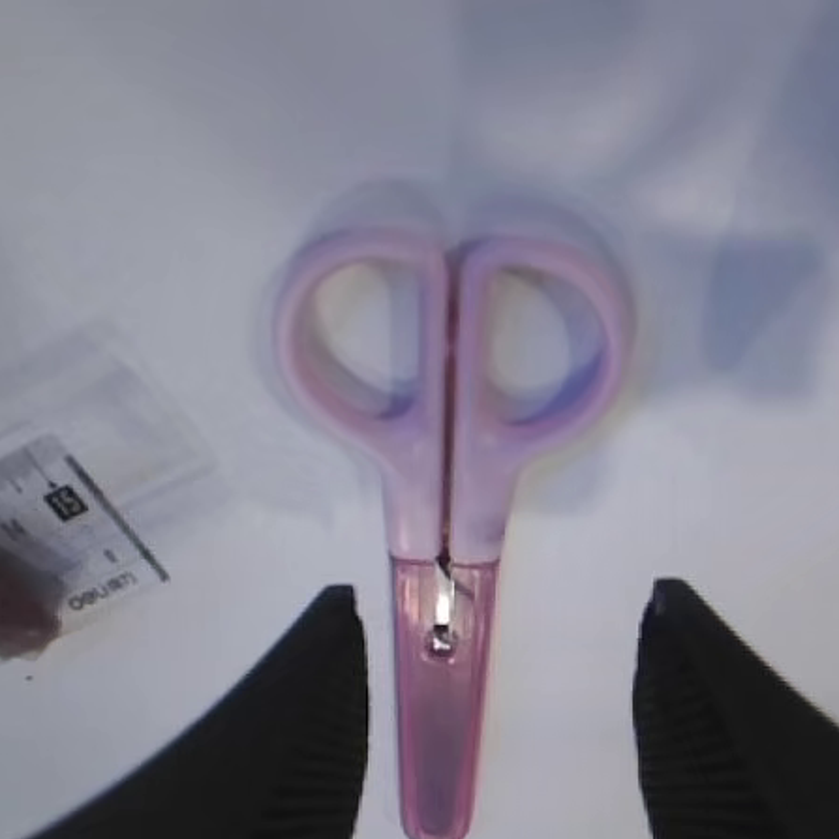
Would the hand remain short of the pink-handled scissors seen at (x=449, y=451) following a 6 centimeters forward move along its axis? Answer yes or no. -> no
